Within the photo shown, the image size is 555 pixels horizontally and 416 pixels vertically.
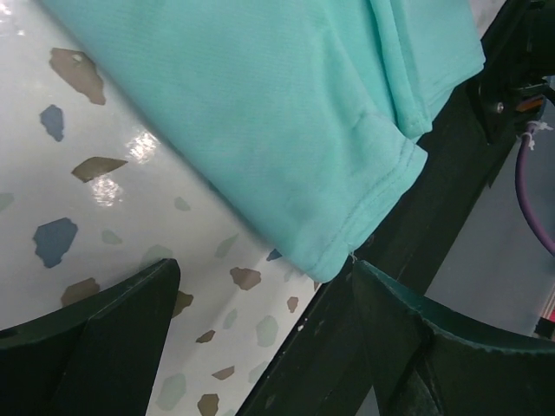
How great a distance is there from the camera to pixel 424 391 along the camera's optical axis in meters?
0.075

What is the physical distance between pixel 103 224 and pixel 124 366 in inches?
2.27

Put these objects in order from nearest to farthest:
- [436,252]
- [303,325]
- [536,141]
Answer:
[303,325] < [436,252] < [536,141]

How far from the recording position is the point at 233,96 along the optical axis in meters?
0.144

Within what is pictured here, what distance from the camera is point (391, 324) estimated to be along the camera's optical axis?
97mm

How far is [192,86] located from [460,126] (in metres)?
0.233

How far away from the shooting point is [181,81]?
0.427 ft

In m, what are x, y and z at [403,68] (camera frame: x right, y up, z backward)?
(0.068, 0.081, -0.190)

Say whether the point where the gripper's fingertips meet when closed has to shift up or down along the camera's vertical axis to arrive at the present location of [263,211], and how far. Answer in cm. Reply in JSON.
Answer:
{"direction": "up", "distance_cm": 2.4}

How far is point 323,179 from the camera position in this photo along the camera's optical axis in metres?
0.182

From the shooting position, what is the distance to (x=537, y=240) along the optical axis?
472 millimetres

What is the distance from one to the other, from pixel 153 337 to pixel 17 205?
6.4cm

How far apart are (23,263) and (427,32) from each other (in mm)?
255

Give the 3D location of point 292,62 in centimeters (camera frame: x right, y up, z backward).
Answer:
(0.4, 6.9, -15.8)

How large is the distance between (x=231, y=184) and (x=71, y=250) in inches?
2.69

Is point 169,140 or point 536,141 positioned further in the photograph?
point 536,141

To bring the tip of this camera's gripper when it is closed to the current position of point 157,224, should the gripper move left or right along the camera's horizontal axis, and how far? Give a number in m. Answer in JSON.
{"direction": "left", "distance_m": 0.045}

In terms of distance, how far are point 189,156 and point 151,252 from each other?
1.74 inches

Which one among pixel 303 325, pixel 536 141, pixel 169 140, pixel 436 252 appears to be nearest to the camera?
pixel 169 140

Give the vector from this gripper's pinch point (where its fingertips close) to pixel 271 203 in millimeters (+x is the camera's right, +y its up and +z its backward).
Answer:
(3, 28, -22)

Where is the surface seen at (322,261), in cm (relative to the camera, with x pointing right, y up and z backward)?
(2.1, -2.8, -18.6)

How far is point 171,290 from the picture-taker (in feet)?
0.448

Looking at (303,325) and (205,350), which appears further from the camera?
(303,325)

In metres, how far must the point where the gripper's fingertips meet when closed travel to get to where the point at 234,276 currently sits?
0.032

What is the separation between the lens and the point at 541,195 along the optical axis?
1.475 feet

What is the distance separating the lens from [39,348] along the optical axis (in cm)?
6.1
